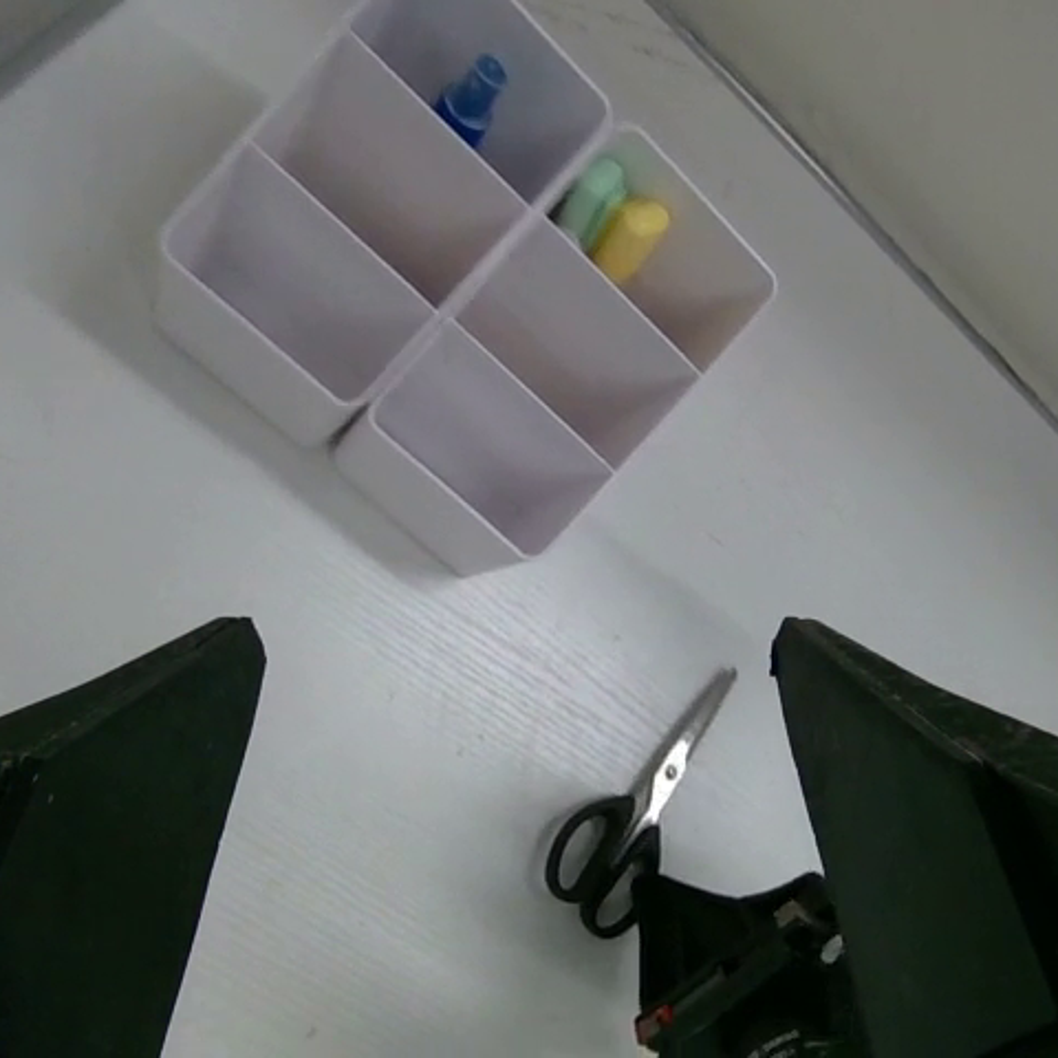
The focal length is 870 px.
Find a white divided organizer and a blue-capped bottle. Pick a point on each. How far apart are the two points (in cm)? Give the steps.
White divided organizer: at (371, 276), depth ≈ 33.8 cm
Blue-capped bottle: at (463, 104), depth ≈ 32.8 cm
Difference across the image ≈ 7.3 cm
Depth difference = 33.8 - 32.8 = 1.0 cm
Straight-line distance = sqrt(difference across the image^2 + depth difference^2) = sqrt(7.3^2 + 1.0^2) = 7.4 cm
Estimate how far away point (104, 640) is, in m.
0.345
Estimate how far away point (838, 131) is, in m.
0.588
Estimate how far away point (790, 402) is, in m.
0.540
